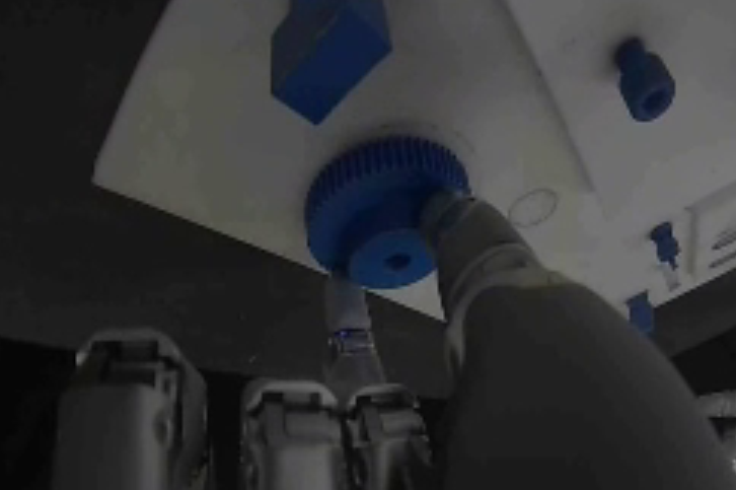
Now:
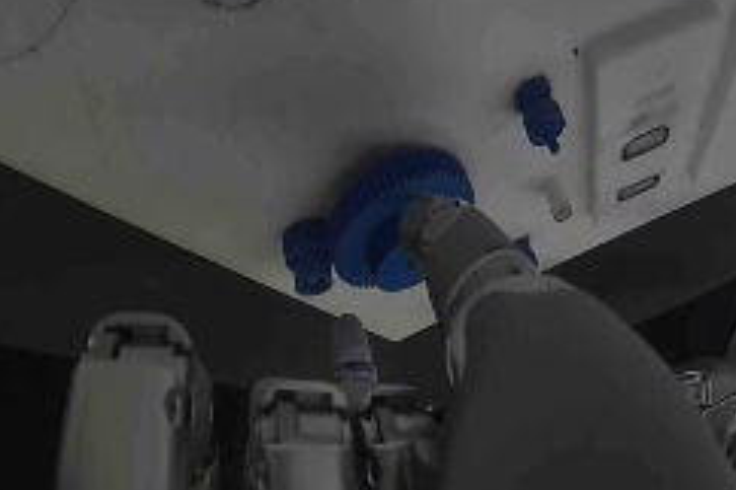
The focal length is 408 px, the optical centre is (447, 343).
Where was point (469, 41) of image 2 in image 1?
[631, 218]
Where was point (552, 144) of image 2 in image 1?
[672, 264]
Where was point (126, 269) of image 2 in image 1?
[395, 333]
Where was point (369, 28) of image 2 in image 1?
[584, 222]
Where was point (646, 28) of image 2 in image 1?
[728, 192]
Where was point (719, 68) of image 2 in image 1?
out of view
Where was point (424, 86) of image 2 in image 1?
[604, 238]
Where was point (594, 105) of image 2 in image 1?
[696, 232]
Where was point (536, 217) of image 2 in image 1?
[654, 281]
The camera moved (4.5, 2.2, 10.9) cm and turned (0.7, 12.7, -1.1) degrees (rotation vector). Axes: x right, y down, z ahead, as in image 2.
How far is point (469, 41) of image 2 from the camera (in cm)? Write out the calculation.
Match in image 1: (631, 218)
Lens distortion: too large to triangulate
Estimated depth ≈ 10.8 cm
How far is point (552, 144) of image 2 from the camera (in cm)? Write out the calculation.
Match in image 1: (672, 264)
Lens distortion: too large to triangulate
Estimated depth ≈ 12.9 cm
